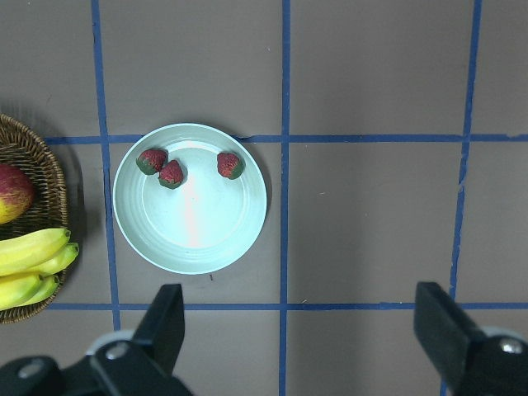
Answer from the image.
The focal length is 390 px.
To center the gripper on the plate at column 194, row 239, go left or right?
Left.
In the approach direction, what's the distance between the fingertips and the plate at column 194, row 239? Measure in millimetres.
Approx. 354 mm.
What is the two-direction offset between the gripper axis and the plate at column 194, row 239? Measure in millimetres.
124 mm left, 95 mm down.
